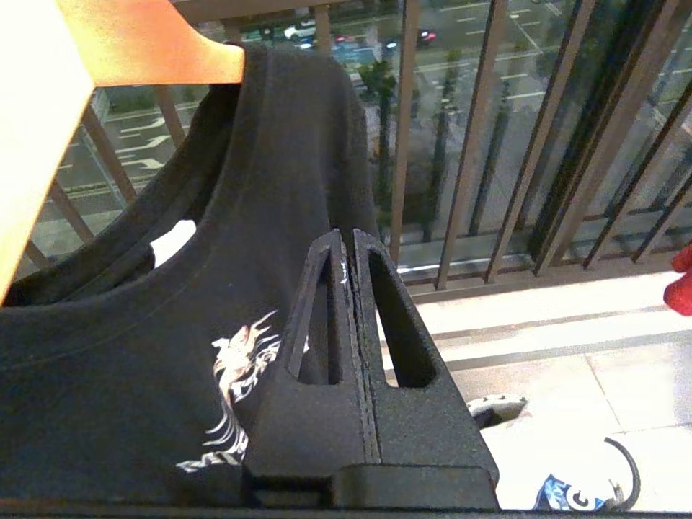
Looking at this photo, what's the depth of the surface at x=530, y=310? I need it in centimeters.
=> ~126.6 centimeters
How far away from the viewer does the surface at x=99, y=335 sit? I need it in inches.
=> ~8.7 inches
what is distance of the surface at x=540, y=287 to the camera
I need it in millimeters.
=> ~1292 millimeters
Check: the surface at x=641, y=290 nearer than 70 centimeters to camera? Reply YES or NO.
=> NO
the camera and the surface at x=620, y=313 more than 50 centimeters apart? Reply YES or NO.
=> YES
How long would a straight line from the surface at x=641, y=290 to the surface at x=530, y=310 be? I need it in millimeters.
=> ~304 millimeters
